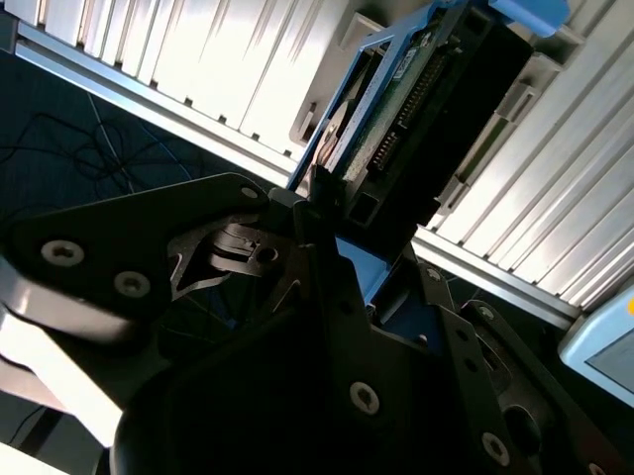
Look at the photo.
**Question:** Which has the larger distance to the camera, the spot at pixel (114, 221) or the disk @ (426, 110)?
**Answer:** disk @ (426, 110)

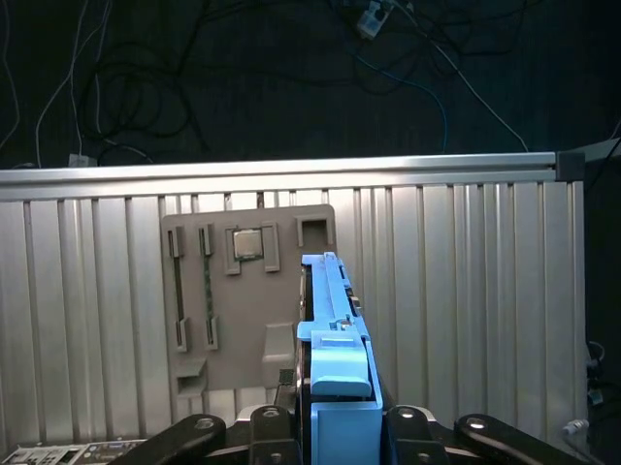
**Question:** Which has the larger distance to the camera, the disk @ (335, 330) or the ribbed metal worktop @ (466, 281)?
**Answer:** ribbed metal worktop

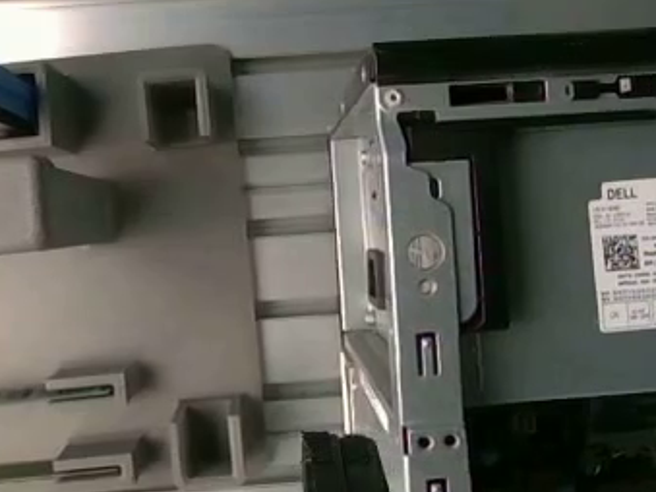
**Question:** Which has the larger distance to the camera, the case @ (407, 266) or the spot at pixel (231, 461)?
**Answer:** spot at pixel (231, 461)

